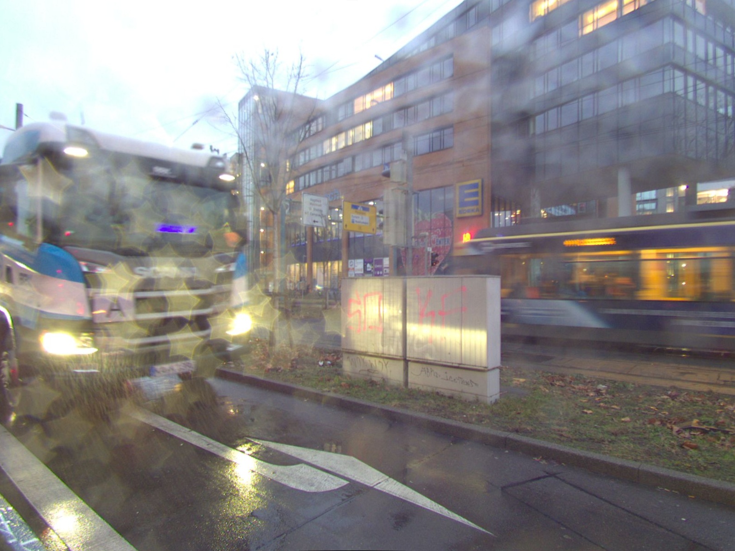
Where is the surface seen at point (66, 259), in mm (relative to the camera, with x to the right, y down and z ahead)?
(-3012, -157, 4501)

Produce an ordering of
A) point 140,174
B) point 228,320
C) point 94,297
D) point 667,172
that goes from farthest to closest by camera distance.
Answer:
point 667,172, point 228,320, point 140,174, point 94,297

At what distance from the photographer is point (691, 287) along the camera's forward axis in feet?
34.0

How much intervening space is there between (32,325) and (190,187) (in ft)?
9.44

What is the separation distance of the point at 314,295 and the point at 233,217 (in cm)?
4747

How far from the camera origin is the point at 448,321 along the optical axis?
5.62 m

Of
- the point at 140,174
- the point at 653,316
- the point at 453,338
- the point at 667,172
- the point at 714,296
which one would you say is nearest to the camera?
the point at 140,174

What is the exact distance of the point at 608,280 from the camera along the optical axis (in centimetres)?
1160

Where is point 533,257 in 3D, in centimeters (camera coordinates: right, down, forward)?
(513, -55, 1433)

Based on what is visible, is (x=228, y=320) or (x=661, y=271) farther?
(x=661, y=271)

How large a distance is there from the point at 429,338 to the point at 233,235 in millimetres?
2992

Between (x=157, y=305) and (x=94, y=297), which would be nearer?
(x=94, y=297)

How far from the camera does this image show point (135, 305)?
197 inches

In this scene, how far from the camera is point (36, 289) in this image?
14.7ft

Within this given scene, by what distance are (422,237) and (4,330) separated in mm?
6721

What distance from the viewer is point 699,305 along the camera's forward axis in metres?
10.3

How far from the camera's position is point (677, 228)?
10.6 m

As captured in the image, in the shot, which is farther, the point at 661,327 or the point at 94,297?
the point at 661,327

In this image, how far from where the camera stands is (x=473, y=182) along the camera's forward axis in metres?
39.5

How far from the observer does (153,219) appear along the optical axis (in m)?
6.29

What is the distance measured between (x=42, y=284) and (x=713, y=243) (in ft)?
39.9

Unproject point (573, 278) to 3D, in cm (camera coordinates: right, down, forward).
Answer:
(536, 8, 1213)

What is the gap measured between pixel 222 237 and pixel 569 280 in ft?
30.9
